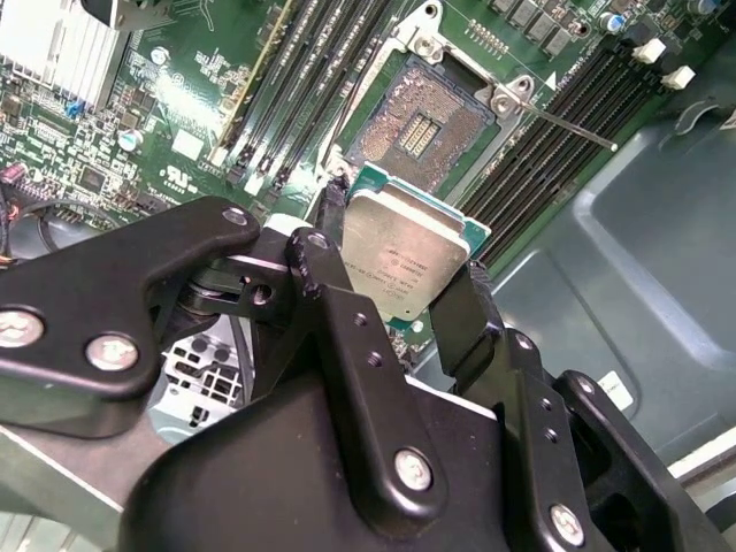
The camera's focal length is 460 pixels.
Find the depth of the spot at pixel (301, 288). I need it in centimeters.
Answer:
10.0 centimeters
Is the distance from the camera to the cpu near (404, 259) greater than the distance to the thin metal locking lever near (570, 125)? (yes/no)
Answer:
no
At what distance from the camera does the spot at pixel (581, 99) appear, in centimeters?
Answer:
21.8 centimeters
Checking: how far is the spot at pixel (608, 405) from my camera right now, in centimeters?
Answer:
11.1 centimeters
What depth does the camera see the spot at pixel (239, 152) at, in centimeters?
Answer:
23.0 centimeters
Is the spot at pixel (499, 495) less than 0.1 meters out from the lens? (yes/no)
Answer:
yes
